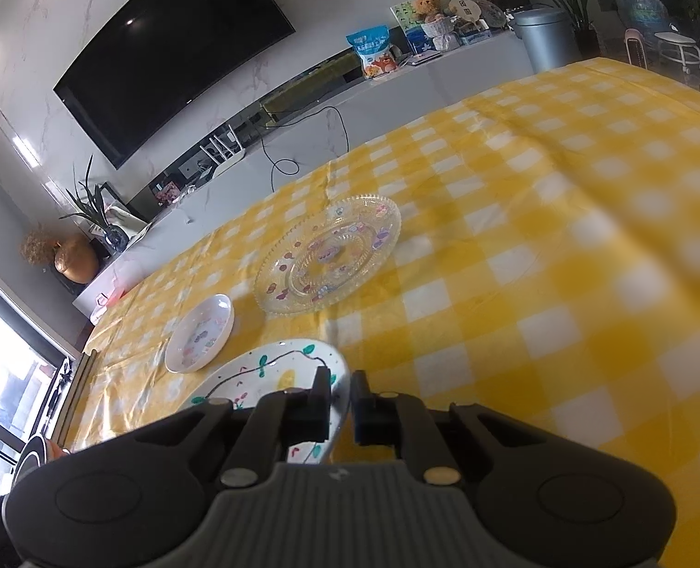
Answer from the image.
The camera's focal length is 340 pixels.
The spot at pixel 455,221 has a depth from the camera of 26.3 centimeters.
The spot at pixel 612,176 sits 20.5 centimeters from the camera.
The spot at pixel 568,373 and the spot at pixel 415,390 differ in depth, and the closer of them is the spot at pixel 568,373.
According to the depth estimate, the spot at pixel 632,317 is 13.7 centimeters from the camera.
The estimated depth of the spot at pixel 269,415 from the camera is 8.2 centimeters.
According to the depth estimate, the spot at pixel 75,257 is 173.3 centimeters from the camera.
